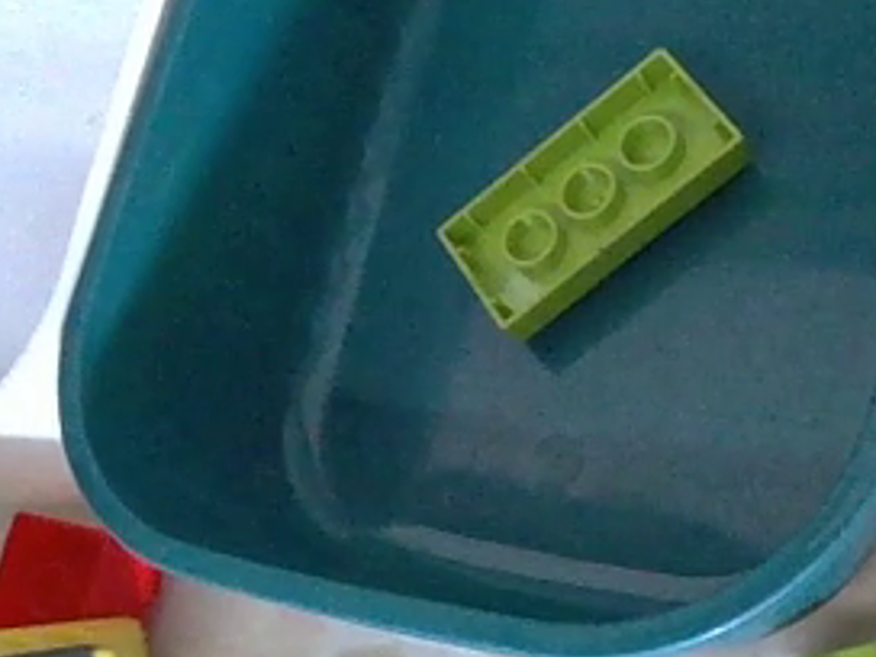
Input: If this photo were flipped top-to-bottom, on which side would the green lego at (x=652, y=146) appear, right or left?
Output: Right
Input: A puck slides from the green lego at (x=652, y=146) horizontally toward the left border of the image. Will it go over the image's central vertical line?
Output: Yes
